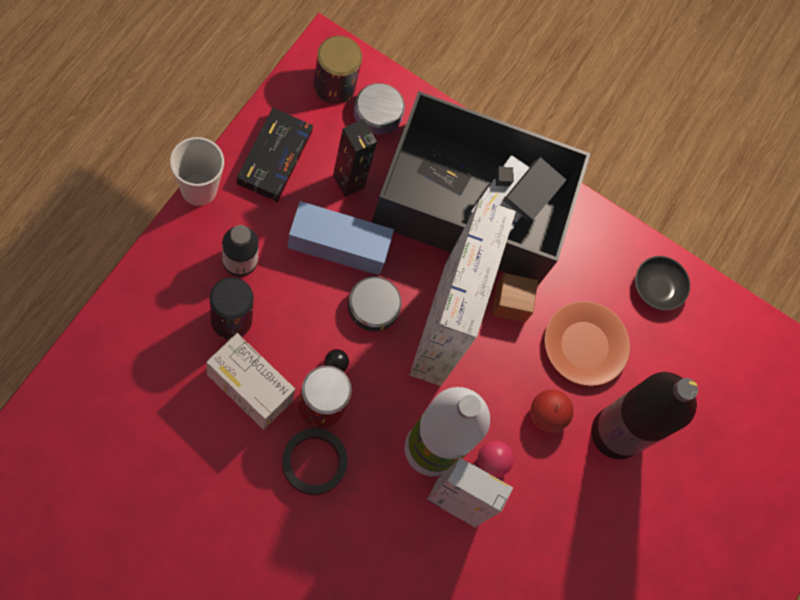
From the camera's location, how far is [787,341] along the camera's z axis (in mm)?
2003

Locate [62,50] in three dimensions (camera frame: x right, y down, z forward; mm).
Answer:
(-802, -593, 2792)

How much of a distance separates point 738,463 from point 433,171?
2.298 ft

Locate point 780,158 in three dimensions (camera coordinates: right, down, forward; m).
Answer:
(0.963, -0.358, 2.974)

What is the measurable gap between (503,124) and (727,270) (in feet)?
3.77

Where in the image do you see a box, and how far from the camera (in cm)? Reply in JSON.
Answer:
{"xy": [250, 381], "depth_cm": 177.2}

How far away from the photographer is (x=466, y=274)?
5.408ft

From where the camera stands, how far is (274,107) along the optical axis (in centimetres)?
200.3

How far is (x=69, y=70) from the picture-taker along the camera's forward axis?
2.78 meters

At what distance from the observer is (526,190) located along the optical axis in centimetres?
189.3

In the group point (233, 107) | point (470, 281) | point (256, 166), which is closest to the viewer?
point (470, 281)

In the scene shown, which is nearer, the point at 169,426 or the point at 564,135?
the point at 169,426

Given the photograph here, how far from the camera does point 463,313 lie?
1.63 meters

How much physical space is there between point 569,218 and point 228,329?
56.9 centimetres

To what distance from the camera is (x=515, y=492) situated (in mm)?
1858

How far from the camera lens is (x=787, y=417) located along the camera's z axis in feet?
6.43

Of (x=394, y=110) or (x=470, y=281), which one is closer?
(x=470, y=281)

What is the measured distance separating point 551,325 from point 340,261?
0.36m
